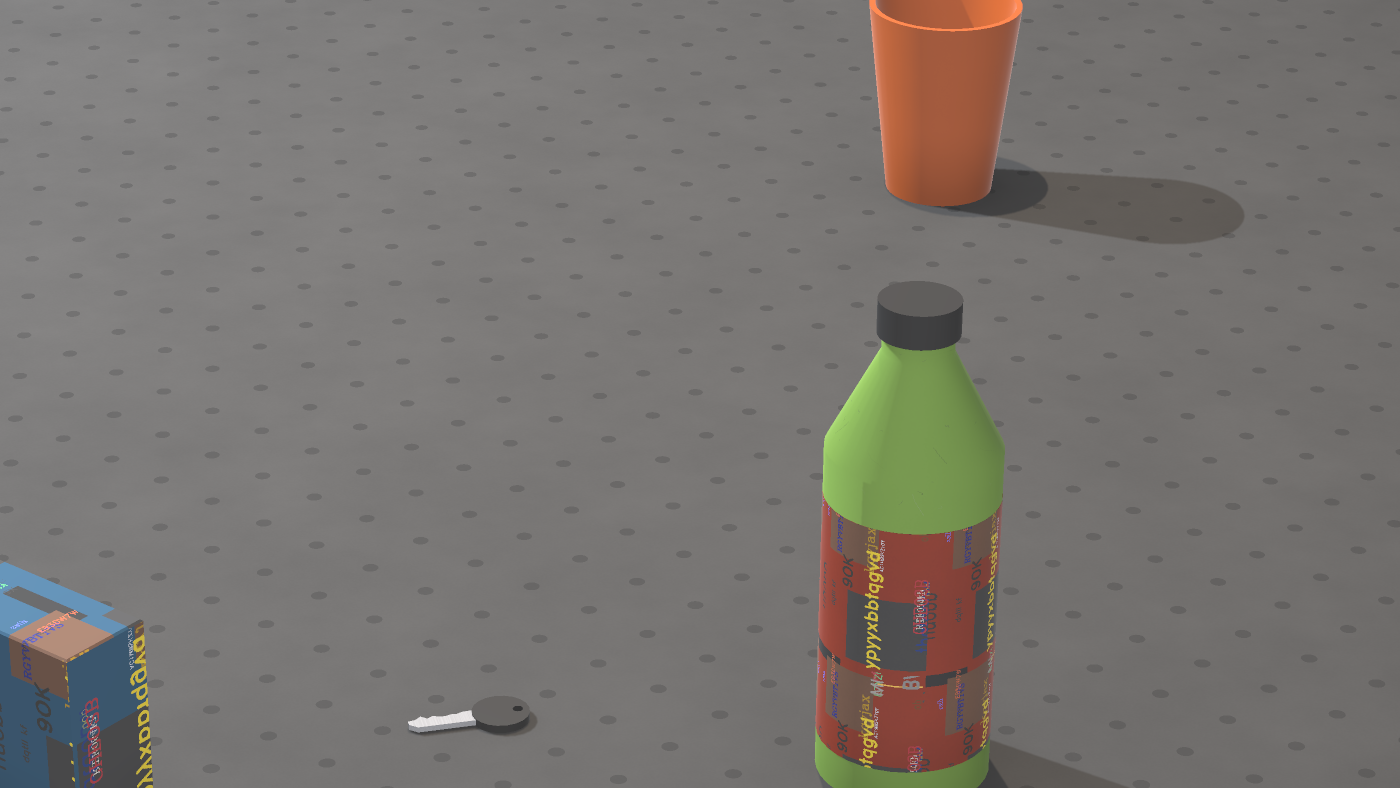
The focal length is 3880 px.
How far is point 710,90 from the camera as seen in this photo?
6.688 feet

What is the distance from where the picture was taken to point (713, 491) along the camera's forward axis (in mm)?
1630

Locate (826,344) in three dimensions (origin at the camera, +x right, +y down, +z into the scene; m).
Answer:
(0.057, -0.022, 1.761)

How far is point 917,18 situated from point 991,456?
23.35 inches

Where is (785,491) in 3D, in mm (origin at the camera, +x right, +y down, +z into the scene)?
(36, 41, 1631)

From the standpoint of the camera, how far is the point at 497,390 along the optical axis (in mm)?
1714

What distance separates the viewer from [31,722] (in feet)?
4.421

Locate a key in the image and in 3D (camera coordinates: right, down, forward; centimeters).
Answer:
(481, 716), at (-8.2, 12.1, 145.7)

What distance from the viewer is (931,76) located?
1.866 meters

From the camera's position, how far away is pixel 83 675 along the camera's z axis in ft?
4.370

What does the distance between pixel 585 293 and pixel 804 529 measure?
250 mm

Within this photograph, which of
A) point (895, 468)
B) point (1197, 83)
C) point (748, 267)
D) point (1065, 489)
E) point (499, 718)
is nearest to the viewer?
point (895, 468)

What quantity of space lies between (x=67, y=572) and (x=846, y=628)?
1.157ft

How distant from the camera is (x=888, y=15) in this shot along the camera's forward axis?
1.908m

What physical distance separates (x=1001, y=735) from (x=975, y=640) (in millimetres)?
78

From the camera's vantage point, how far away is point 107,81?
6.693 feet

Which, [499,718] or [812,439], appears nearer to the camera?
[499,718]

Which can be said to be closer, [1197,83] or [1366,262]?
[1366,262]
